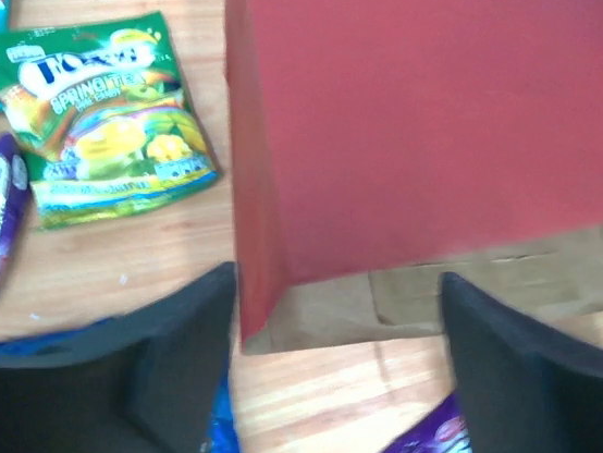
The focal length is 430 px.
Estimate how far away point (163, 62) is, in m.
0.347
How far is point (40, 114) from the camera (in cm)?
32.3
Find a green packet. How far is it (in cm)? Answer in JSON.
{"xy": [91, 95], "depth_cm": 31.9}
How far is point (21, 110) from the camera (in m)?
0.320
